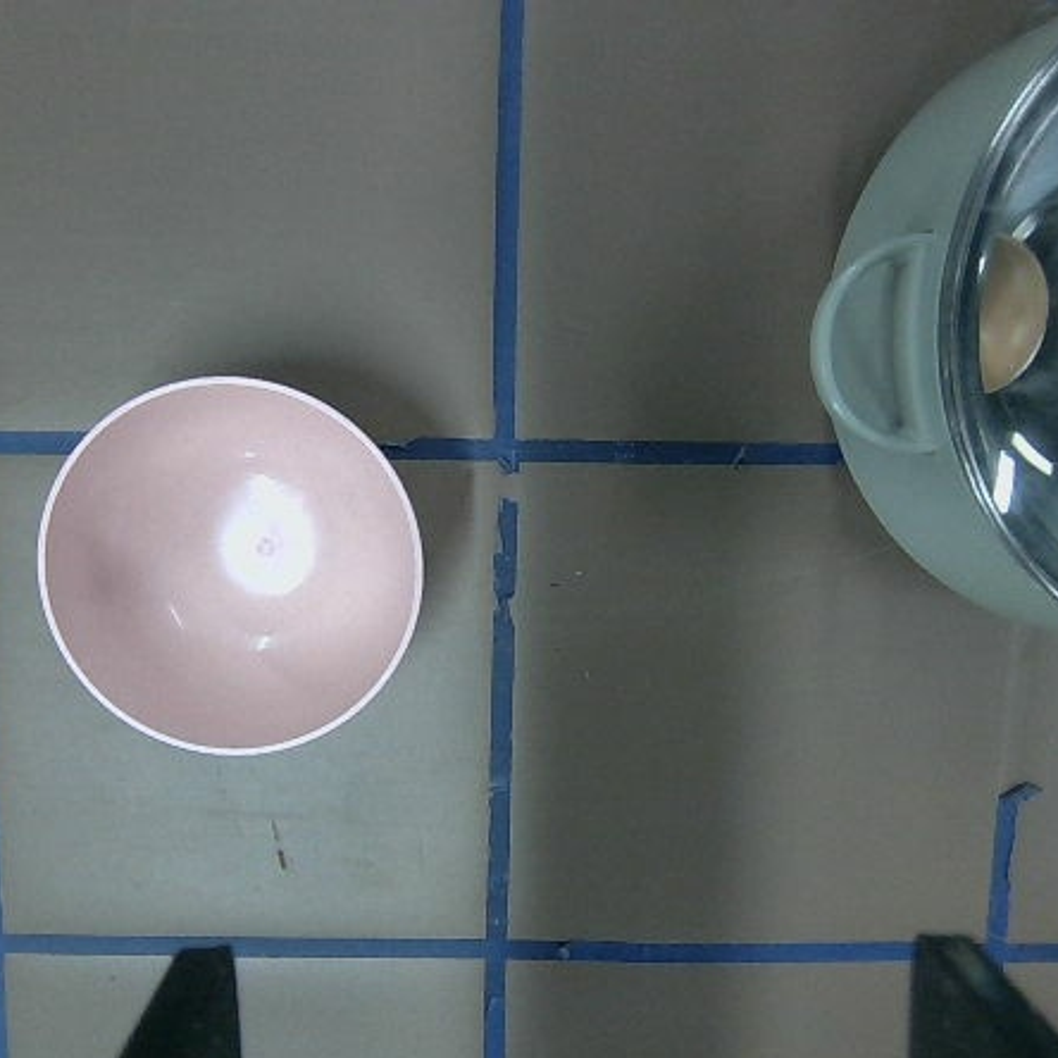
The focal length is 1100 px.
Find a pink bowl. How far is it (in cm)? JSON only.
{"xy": [232, 542], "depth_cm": 48.8}
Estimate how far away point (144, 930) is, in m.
0.523
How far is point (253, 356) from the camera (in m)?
0.480
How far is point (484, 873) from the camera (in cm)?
52.0
